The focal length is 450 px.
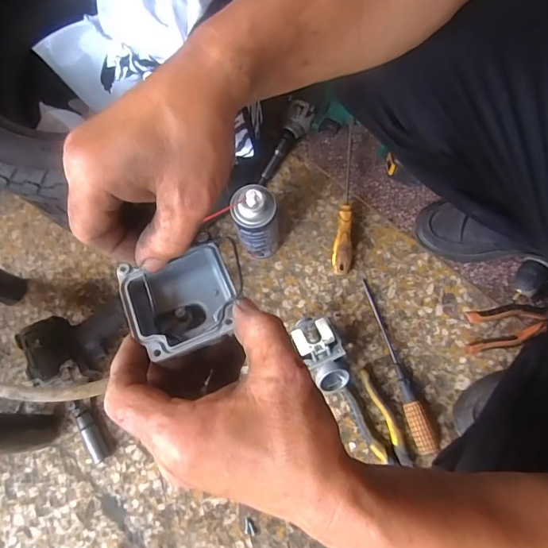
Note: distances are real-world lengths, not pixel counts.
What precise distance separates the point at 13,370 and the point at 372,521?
61.7 cm

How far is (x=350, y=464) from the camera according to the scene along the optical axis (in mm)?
218

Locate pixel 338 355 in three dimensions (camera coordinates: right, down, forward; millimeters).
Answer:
(82, 103, 568)

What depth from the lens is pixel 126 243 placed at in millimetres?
252

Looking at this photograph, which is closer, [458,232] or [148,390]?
[148,390]

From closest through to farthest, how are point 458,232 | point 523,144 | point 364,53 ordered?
point 364,53 → point 523,144 → point 458,232

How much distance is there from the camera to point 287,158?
2.386 ft

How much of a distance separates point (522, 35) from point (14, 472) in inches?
30.78

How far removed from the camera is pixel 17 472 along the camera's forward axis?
0.62 metres

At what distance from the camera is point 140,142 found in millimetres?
212

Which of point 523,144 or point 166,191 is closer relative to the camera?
point 166,191

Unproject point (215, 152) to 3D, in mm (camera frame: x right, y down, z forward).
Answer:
(-30, -61, 227)

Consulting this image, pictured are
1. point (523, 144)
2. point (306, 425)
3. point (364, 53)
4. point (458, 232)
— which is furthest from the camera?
point (458, 232)

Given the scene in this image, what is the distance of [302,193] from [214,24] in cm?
49.4

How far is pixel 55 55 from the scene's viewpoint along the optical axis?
23.48 inches

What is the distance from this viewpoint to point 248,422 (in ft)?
0.69

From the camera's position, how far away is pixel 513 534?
0.716 ft

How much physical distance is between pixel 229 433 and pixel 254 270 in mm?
489

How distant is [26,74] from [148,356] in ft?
1.88

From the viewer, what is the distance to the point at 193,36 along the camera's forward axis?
232mm

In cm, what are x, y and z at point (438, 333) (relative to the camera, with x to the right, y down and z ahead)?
(24.1, 8.8, 65.7)

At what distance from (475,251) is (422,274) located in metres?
0.08

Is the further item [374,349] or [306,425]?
[374,349]
